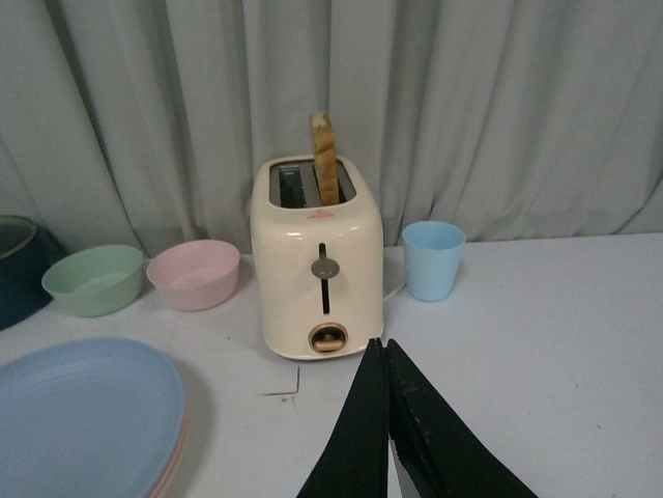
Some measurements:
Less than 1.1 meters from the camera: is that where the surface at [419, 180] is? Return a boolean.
True
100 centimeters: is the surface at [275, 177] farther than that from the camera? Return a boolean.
False
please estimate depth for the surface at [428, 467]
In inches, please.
2.5 inches
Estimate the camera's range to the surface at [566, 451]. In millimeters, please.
348 millimeters
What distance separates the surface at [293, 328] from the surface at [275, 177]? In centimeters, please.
18.0 centimeters
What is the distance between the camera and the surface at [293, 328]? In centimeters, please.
40.9 centimeters
